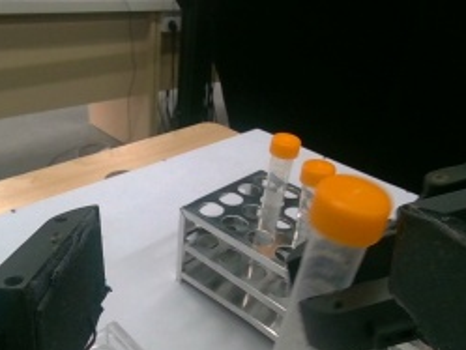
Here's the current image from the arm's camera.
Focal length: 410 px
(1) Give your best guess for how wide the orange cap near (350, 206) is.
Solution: About 2.0 cm.
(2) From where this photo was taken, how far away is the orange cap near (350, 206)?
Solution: About 10.4 cm.
